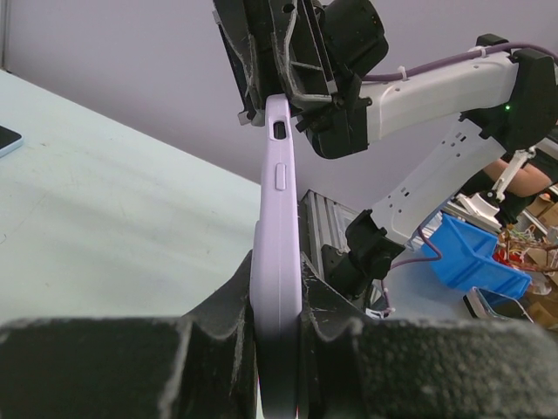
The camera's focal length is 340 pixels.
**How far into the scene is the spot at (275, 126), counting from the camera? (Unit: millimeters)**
Approximately 153 mm.

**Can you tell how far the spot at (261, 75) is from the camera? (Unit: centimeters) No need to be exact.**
Approximately 19 cm.

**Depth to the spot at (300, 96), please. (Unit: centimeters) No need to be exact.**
Approximately 21 cm.

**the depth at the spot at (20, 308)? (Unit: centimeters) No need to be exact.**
Approximately 34 cm.

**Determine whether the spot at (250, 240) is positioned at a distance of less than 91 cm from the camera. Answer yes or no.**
Yes.

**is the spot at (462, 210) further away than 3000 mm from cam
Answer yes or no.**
No.

